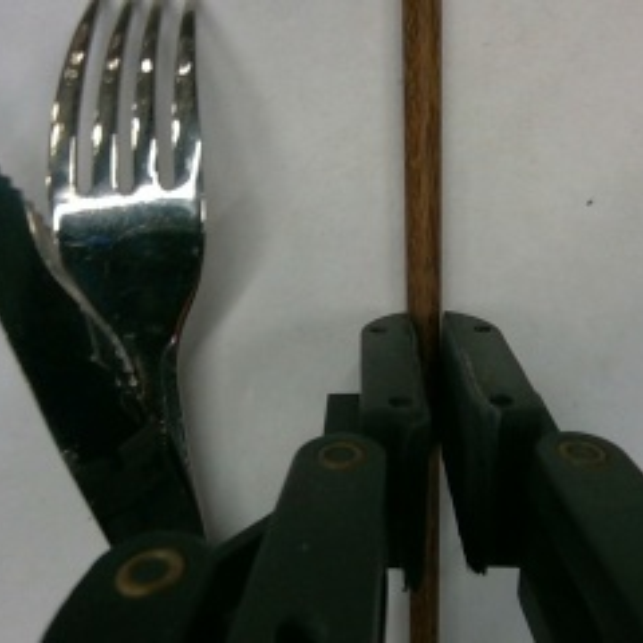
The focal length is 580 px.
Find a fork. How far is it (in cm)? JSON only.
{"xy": [119, 242], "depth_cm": 9.5}
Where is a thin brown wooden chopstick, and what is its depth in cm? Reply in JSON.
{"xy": [419, 52], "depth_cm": 10.8}
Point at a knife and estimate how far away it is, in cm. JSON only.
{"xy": [124, 462], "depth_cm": 9.7}
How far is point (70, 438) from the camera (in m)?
0.098
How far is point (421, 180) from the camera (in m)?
0.110
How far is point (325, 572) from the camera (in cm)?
5.1
